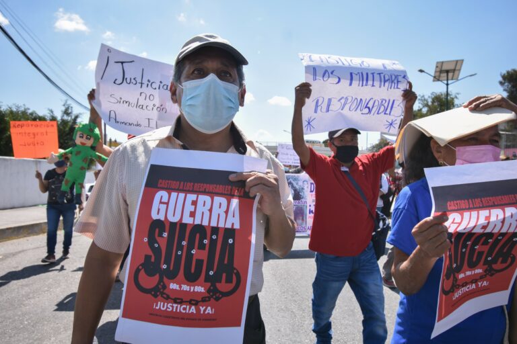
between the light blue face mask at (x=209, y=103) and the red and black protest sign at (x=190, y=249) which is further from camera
light blue face mask
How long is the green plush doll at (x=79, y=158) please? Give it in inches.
23.3
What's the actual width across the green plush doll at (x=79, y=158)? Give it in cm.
36.7
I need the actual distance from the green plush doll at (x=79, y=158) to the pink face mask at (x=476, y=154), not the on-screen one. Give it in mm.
2601
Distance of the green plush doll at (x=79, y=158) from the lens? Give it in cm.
288.1
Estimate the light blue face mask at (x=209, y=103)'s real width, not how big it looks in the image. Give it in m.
0.144
